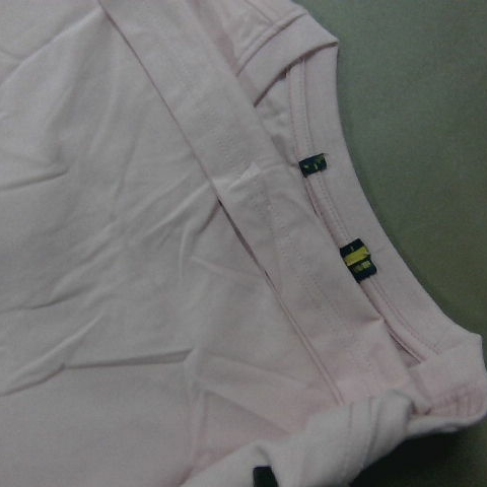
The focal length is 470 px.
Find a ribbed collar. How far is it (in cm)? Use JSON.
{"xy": [317, 113], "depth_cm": 22.8}
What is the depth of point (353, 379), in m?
0.220
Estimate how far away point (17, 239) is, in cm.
25.5
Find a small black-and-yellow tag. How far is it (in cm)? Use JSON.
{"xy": [359, 257], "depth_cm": 22.3}
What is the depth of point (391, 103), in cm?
22.1
